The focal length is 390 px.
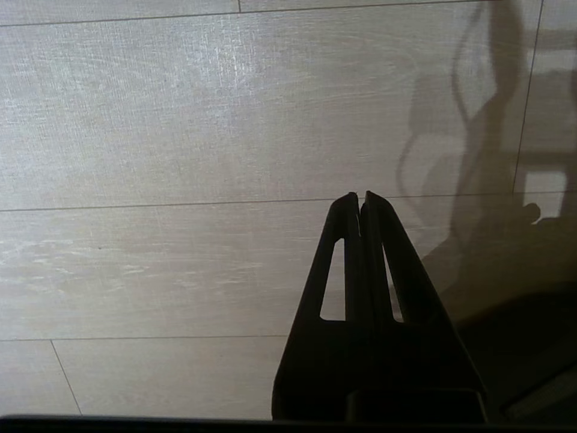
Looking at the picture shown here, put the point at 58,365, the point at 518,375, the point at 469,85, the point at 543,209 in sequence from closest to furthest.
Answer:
the point at 518,375, the point at 469,85, the point at 543,209, the point at 58,365

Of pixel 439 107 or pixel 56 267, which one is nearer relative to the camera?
pixel 439 107

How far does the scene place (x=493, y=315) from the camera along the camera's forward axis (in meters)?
0.48

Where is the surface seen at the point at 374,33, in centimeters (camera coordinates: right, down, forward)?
(8.4, -17.7, 37.5)

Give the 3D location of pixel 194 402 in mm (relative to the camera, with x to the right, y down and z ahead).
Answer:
(-142, 284, 610)

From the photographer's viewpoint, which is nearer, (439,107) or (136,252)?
(439,107)

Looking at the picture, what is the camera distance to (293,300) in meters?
0.51

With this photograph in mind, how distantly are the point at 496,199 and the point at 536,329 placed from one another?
16.1cm

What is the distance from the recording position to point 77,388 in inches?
24.56

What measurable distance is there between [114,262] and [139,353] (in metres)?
0.15

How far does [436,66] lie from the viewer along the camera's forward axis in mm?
379

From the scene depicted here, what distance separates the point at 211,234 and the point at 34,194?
21.2 cm

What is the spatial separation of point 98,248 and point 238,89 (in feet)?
0.89

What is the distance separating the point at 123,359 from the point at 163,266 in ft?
0.59

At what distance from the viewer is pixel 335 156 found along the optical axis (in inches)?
16.84

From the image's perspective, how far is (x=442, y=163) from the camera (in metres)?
0.42

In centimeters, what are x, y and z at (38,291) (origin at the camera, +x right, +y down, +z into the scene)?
(-33.1, 10.0, 55.3)

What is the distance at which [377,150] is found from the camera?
1.378ft

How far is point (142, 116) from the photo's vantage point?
0.44 metres

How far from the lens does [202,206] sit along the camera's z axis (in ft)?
1.54

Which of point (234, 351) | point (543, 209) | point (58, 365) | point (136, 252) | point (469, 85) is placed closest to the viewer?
point (469, 85)

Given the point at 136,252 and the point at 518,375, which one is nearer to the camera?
the point at 518,375

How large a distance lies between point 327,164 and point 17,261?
422mm
